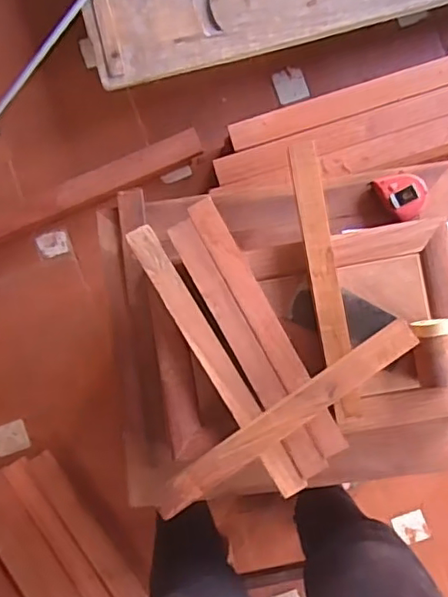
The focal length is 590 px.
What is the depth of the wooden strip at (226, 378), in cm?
68.8
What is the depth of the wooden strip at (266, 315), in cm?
68.7
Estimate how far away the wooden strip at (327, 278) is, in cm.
68.1
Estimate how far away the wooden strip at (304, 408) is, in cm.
65.0
